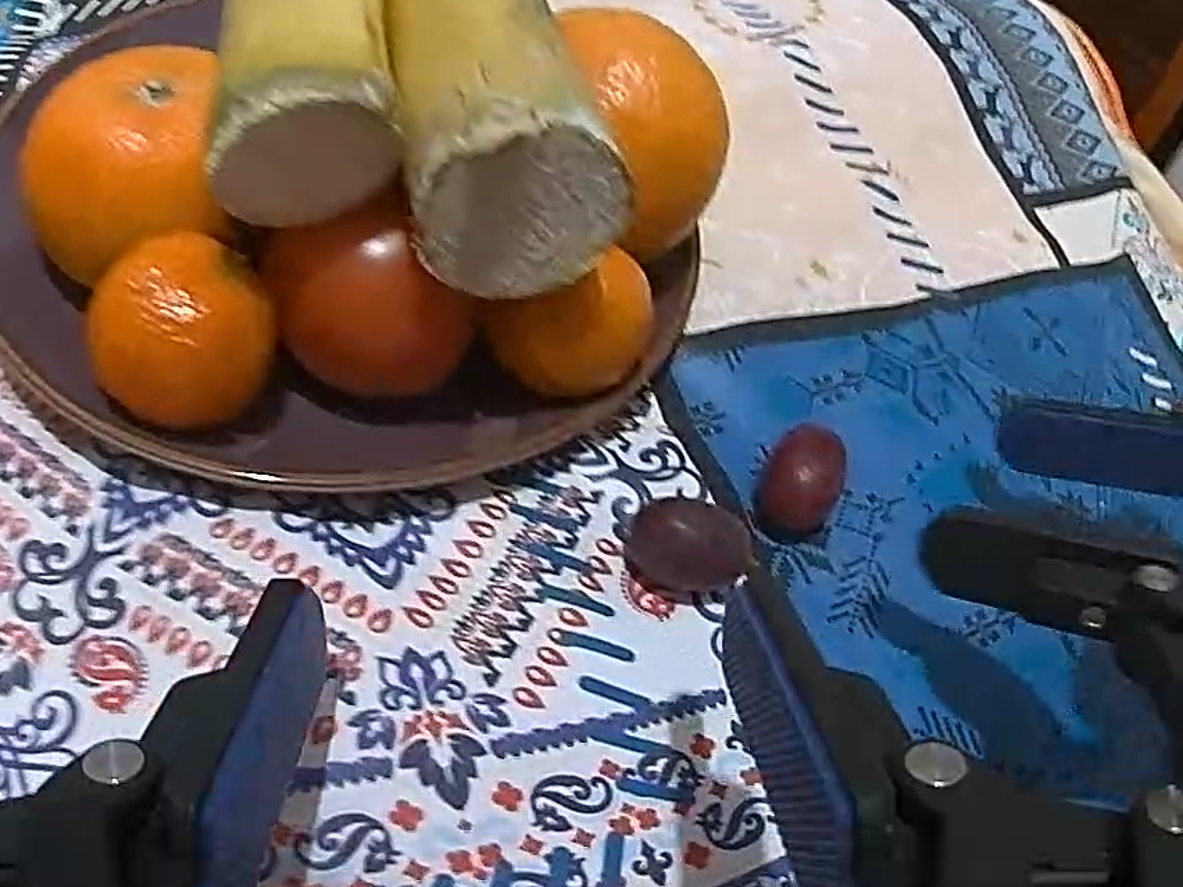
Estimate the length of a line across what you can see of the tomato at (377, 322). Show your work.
Real size ≈ 3.8 cm
Edge pixels: (343, 217), (402, 398)
Size in the image = √((402 − 343)² + (398 − 217)²) = 190 px
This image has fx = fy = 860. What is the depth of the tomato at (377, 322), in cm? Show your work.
Distance from the camera = focal length × real size / size in the image = 860 × 3.8 / 190 = 17.2 cm
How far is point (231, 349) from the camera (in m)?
0.15
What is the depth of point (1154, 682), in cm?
9.9
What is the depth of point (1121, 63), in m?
1.50
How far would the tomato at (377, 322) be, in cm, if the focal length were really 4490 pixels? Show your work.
Distance from the camera = focal length × real size / size in the image = 4490 × 3.8 / 190 = 89.8 cm
